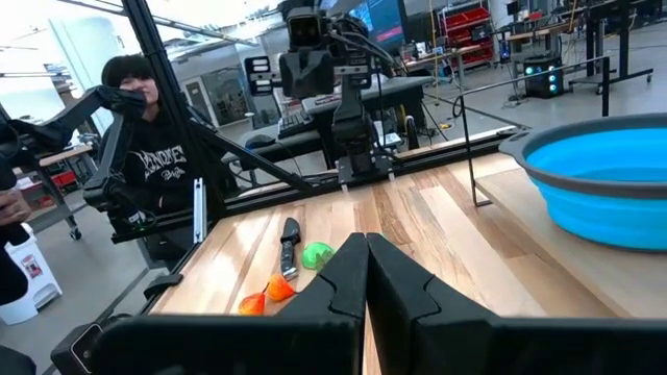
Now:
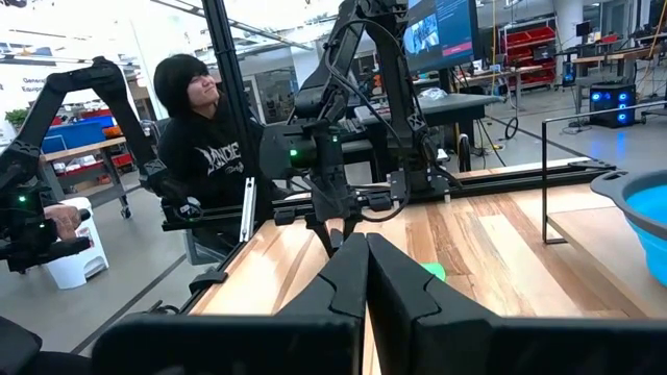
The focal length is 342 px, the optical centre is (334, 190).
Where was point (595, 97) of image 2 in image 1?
[529, 71]
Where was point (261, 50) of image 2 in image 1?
[204, 50]
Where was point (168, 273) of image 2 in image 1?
[130, 290]
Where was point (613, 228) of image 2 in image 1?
[525, 185]
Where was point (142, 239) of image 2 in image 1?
[97, 259]
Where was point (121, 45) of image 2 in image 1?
[45, 54]
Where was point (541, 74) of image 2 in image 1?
[480, 53]
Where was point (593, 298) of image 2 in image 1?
[513, 247]
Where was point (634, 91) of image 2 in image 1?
[560, 62]
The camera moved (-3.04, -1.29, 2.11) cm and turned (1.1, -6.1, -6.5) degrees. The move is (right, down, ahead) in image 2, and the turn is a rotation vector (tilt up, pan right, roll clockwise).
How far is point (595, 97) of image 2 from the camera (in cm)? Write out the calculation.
Same point in image 1: (529, 71)
Lens distortion: small
Without the rotation = (529, 71) rotated by (-1.1, 6.1, 6.5) degrees = (592, 96)
Disparity in x = 592 - 595 = -3 px, too small to triangulate
Estimated depth ~ 412.1 cm
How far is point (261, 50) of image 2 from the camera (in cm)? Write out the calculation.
Same point in image 1: (204, 50)
Lens distortion: small
Without the rotation = (204, 50) rotated by (-1.1, 6.1, 6.5) degrees = (260, 51)
Disparity in x = 260 - 261 = -1 px, too small to triangulate
Estimated depth ~ 466.7 cm
